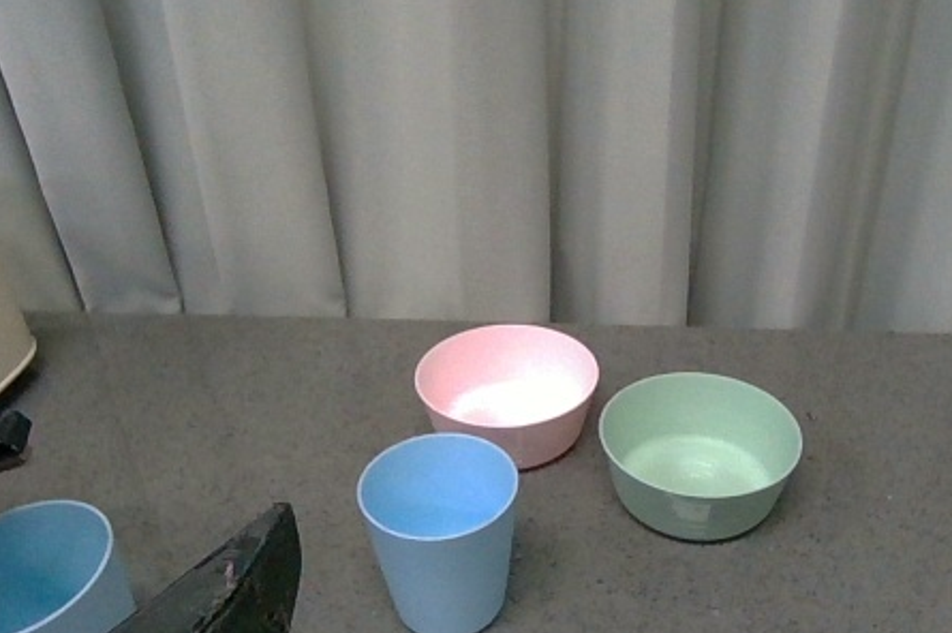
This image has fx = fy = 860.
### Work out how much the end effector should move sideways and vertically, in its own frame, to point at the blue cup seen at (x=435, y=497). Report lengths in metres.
left: 0.076; down: 0.230

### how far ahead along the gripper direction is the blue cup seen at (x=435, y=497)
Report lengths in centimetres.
27.2

